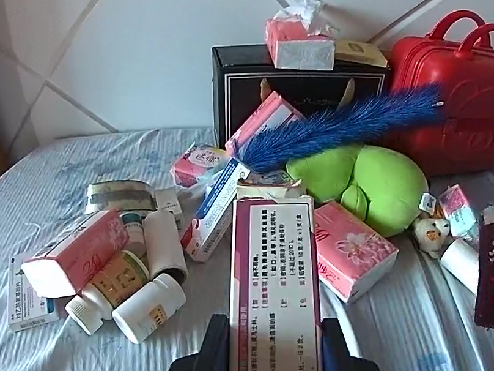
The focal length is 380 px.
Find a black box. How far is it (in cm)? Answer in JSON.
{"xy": [242, 67], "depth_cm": 51.0}
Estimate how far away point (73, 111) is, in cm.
67.0
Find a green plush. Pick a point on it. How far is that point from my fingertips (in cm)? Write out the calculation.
Where the fingertips would meet: pixel (270, 330), depth ≈ 13.1 cm
Green plush: pixel (378, 183), depth ≈ 49.4 cm
Ahead = object depth − fingertip depth = 49.4 − 13.1 = 36.3 cm
Right of the fingertips ≈ 14.6 cm
Down from the fingertips ≈ -10.1 cm
Total distance = √(ahead² + right² + down²) = √(36.3² + 14.6² + (-10.1)²) = 40.4 cm
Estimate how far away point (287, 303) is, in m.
0.114
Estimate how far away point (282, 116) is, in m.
0.520
